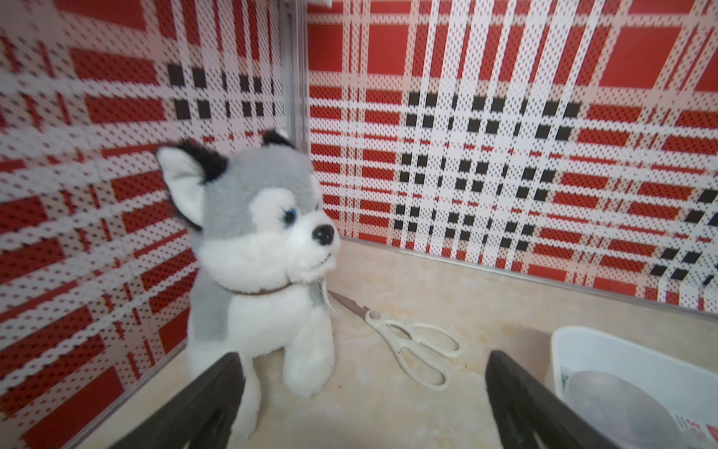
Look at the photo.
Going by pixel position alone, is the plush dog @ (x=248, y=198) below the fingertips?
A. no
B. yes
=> A. no
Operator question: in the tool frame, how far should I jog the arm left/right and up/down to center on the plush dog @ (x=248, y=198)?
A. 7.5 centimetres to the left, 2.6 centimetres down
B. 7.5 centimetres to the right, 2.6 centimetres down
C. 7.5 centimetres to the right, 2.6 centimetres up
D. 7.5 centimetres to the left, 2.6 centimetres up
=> D. 7.5 centimetres to the left, 2.6 centimetres up
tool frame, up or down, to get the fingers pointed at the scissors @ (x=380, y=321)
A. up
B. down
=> B. down
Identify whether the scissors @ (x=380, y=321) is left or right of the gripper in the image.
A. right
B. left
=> A. right
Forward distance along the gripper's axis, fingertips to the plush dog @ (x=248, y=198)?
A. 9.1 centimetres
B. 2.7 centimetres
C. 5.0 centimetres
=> A. 9.1 centimetres
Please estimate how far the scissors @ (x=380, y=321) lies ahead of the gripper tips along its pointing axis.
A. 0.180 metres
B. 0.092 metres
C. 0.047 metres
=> A. 0.180 metres
